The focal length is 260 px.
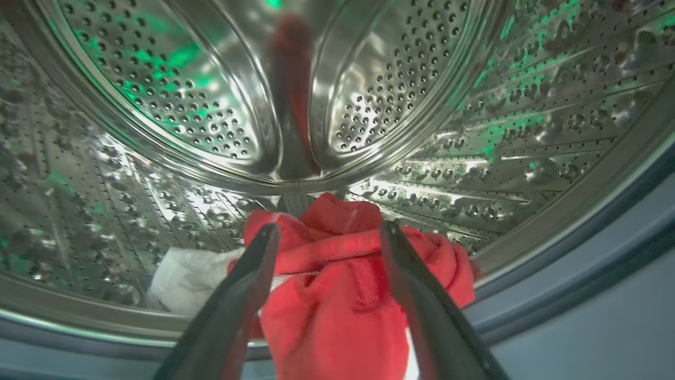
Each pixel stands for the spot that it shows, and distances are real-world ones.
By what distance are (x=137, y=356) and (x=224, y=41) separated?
1.011 ft

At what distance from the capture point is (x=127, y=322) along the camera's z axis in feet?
0.44

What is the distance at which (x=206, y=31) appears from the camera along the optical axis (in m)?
0.28

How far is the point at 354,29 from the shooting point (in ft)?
0.98

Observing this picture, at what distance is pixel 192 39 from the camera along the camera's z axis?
27.9 centimetres

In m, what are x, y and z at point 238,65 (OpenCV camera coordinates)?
(-0.119, -0.165, 0.302)

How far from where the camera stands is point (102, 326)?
128 millimetres

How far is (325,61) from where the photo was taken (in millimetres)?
315

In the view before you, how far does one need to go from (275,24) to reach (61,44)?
0.741 ft

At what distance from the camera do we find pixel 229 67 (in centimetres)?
30.2

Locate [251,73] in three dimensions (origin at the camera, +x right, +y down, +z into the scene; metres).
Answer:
(-0.105, -0.158, 0.307)

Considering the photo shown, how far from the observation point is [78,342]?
0.390ft

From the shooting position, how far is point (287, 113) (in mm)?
325

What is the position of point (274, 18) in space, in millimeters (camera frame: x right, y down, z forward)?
(-69, -201, 273)
